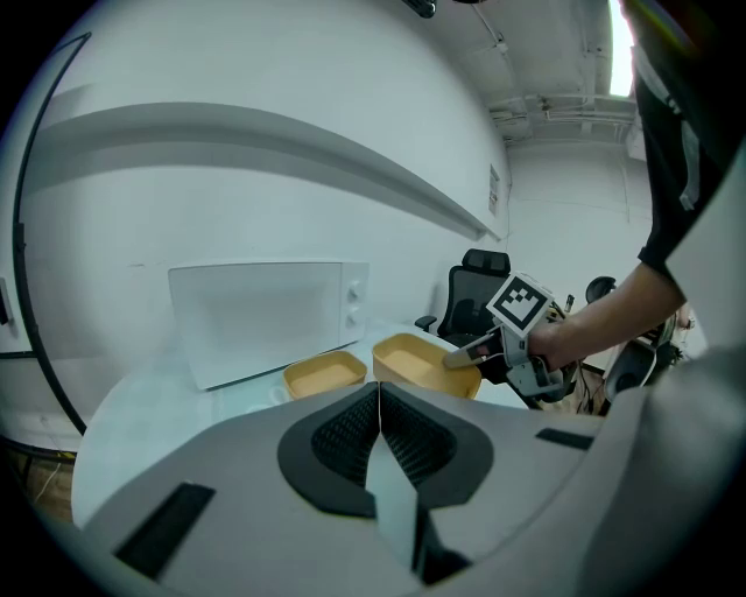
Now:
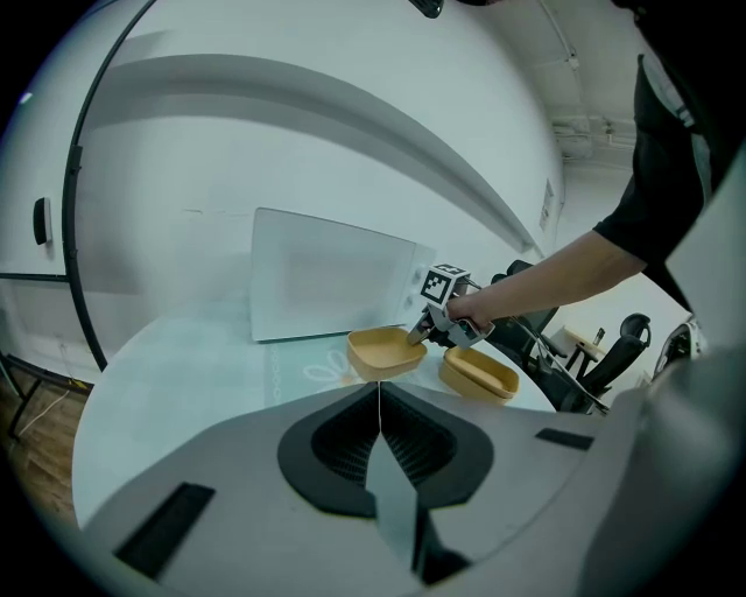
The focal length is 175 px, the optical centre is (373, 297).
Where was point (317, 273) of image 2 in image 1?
[240, 316]
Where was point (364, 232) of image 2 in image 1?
[279, 266]
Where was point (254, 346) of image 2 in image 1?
[203, 395]
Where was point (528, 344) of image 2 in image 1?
hidden
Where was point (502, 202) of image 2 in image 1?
[446, 197]
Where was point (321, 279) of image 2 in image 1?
[246, 321]
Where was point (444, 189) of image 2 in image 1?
[384, 196]
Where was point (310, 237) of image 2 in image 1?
[224, 284]
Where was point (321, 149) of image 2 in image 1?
[248, 180]
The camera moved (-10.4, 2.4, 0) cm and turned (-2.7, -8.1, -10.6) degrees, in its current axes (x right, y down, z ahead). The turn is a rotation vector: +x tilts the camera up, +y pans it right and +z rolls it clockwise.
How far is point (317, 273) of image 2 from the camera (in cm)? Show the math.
Same point in image 1: (240, 316)
Lens distortion: too large to triangulate
Depth by eye ≈ 31.8 cm
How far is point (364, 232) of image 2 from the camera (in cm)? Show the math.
Same point in image 1: (279, 266)
Lens distortion: too large to triangulate
Depth by eye ≈ 33.6 cm
